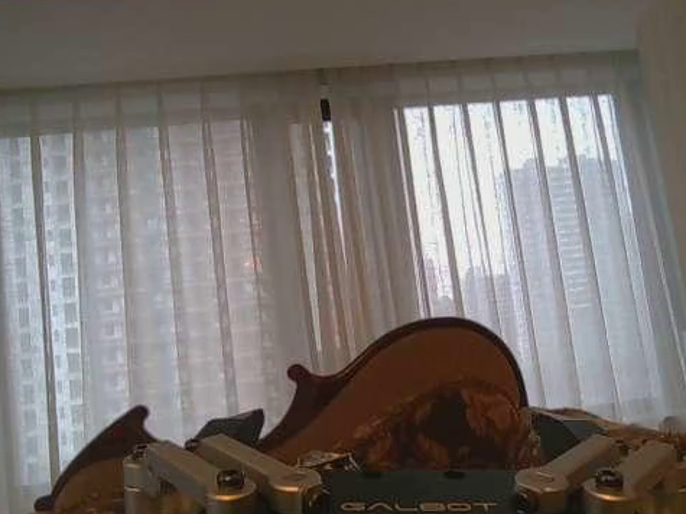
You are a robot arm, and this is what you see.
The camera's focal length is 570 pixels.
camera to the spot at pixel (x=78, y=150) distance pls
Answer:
2.72 m
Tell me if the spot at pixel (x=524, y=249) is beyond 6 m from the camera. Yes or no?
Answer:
no
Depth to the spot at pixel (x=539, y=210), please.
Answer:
2.81 m
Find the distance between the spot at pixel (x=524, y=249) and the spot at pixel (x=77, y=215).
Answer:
2.13 m
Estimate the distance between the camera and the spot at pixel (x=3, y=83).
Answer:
2.50 m
